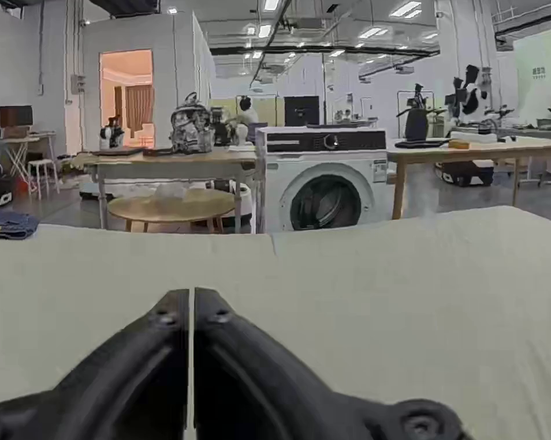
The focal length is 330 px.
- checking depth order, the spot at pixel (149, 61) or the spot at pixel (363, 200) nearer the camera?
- The spot at pixel (363, 200)
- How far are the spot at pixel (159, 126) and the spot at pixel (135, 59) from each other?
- About 5.2 ft
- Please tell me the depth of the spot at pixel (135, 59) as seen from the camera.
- About 18.8 ft
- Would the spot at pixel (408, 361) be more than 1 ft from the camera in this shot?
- Yep
